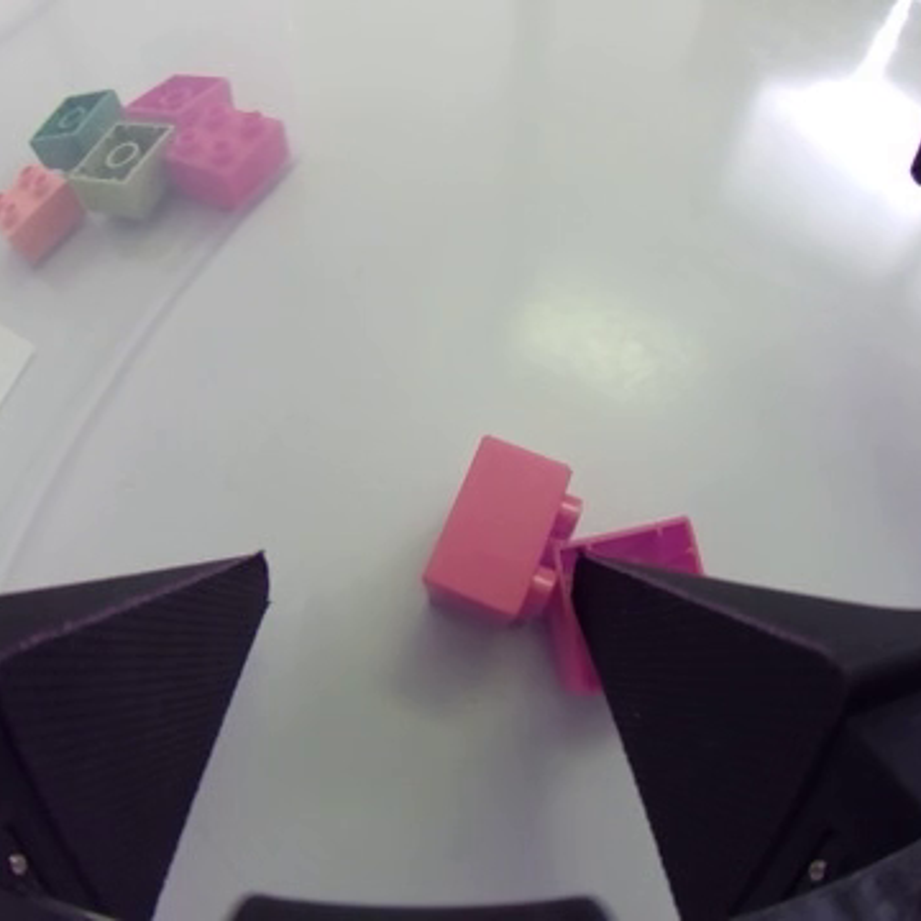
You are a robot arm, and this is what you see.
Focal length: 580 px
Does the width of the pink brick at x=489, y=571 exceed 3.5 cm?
No.
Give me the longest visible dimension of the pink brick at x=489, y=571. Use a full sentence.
Measured along its longest side, the pink brick at x=489, y=571 is about 30 mm.
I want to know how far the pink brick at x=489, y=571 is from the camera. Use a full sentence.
Looking through the camera, the pink brick at x=489, y=571 is about 98 mm away.
